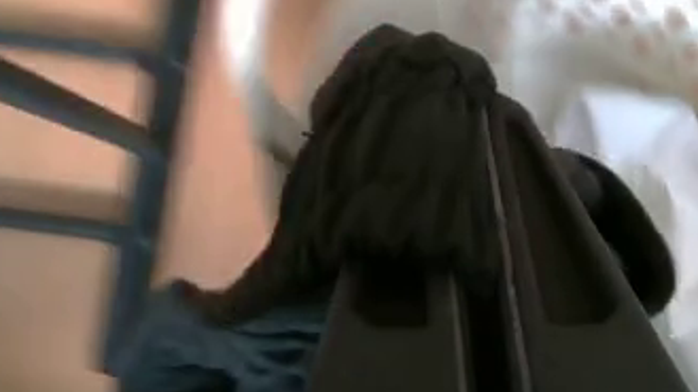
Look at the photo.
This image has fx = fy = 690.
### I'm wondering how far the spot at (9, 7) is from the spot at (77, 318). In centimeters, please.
about 30.7 centimeters

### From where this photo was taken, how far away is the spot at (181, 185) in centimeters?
about 66.3 centimeters

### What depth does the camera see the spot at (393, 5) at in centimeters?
about 40.6 centimeters

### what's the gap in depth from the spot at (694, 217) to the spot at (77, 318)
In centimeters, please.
about 15.9 centimeters

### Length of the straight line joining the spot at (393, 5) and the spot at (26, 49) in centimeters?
about 43.0 centimeters

